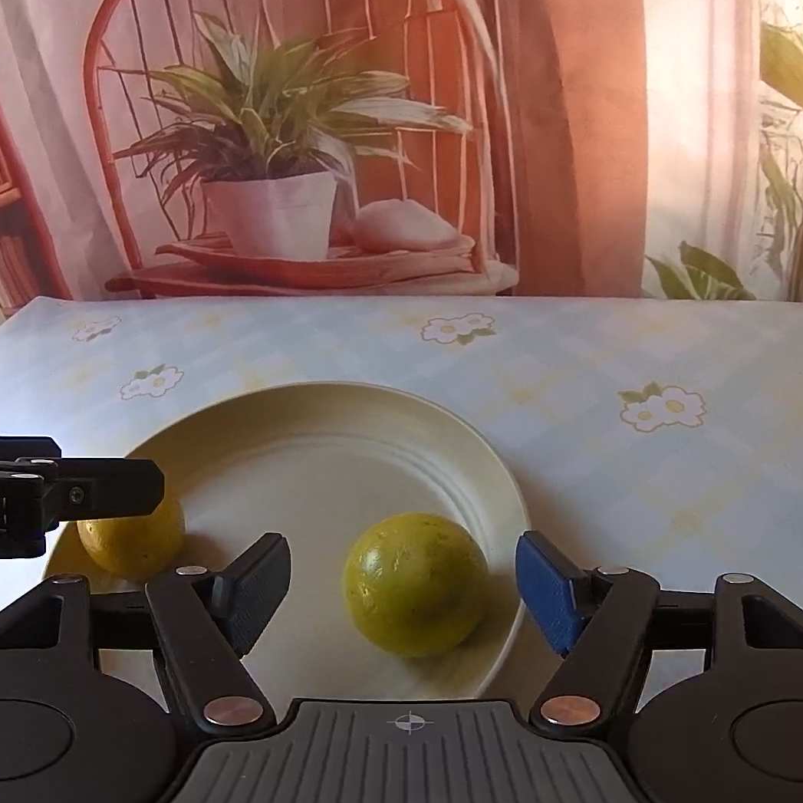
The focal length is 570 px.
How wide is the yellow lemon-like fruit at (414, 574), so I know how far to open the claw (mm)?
About 45 millimetres.

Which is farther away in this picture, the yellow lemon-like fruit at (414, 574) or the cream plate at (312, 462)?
The cream plate.

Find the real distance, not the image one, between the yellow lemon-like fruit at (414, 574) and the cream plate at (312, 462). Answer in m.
About 0.11 metres.

